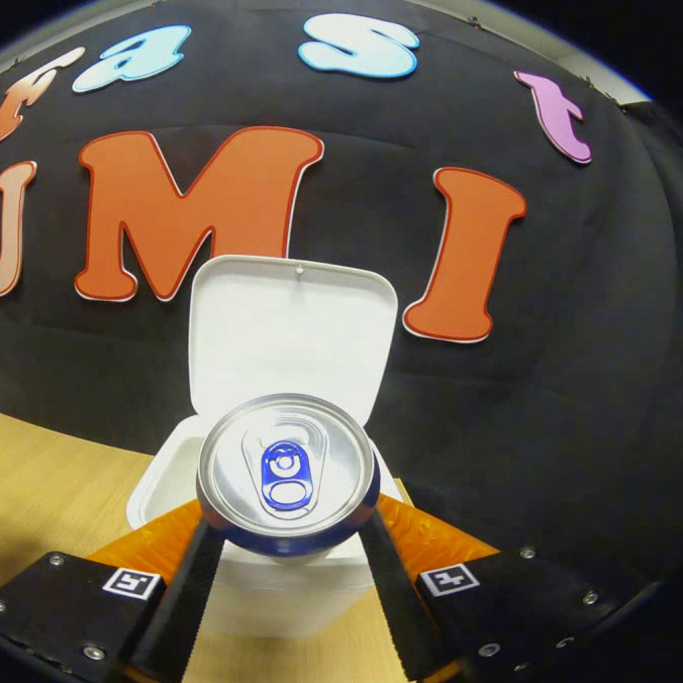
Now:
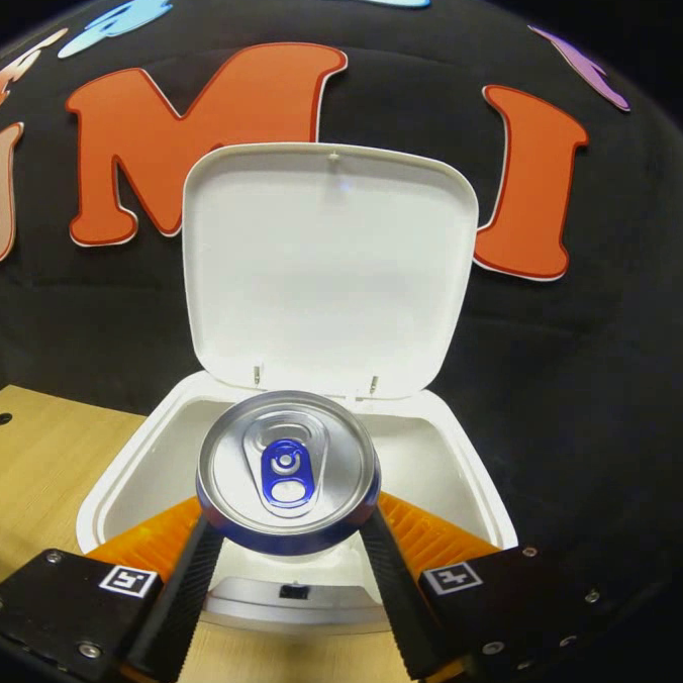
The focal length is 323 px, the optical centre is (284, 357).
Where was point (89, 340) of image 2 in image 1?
[79, 379]
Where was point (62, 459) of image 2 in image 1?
[46, 484]
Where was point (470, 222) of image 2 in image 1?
[392, 316]
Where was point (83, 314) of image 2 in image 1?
[77, 356]
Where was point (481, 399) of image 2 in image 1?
[414, 446]
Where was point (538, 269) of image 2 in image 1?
[463, 333]
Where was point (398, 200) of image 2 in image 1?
[341, 302]
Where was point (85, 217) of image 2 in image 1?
[90, 273]
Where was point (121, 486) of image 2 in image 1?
[153, 491]
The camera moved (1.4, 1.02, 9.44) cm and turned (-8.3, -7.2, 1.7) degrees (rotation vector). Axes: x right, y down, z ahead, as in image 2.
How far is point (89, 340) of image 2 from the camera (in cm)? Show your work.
Match in image 1: (79, 379)
Lens distortion: too large to triangulate
Depth ≈ 49.5 cm
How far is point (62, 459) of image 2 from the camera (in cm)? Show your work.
Match in image 1: (46, 484)
Lens distortion: too large to triangulate
Depth ≈ 50.0 cm
